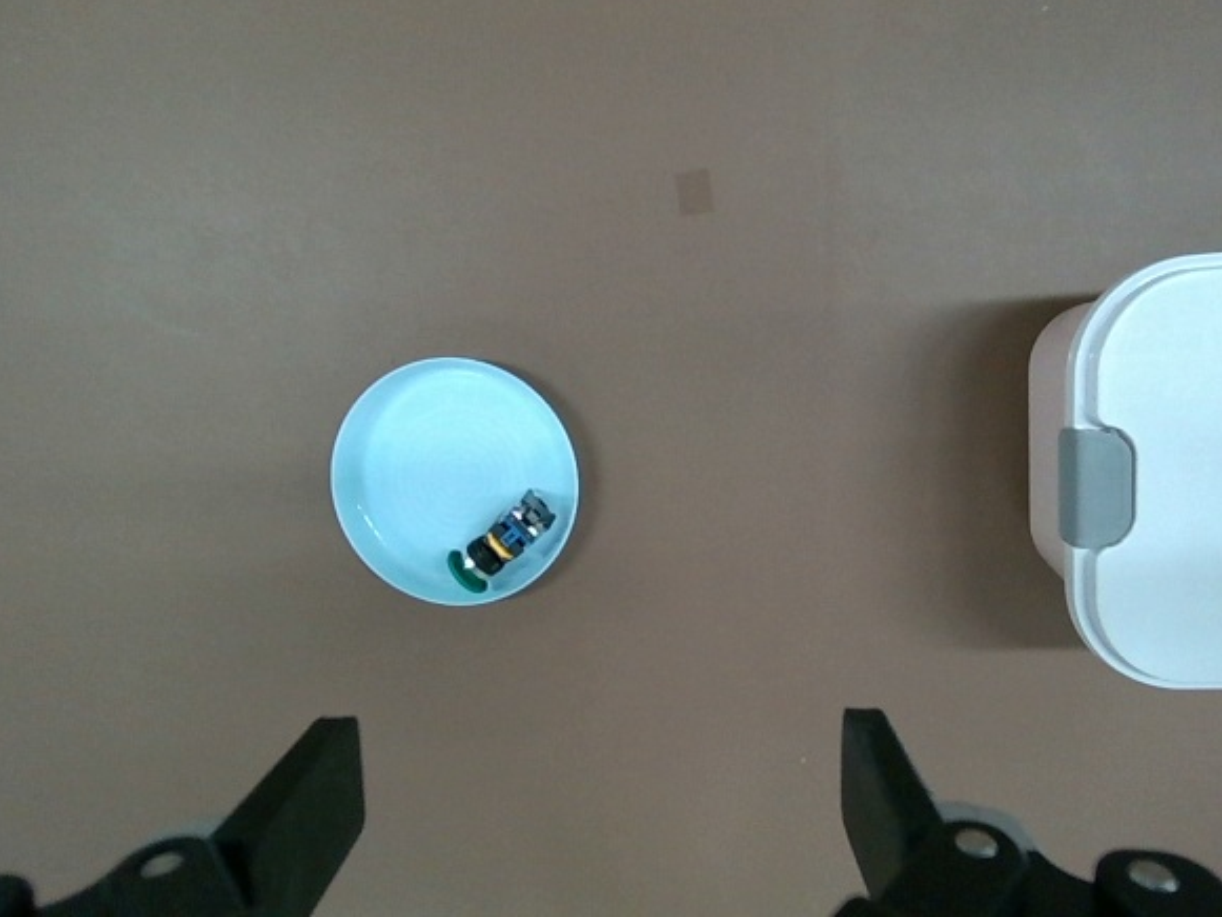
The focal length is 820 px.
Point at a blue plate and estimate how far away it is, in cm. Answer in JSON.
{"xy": [421, 455], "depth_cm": 61.2}
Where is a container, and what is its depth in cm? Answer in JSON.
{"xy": [1218, 476], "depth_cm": 42.8}
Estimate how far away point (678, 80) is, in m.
0.566
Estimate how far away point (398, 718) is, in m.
0.642
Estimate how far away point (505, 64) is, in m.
0.573
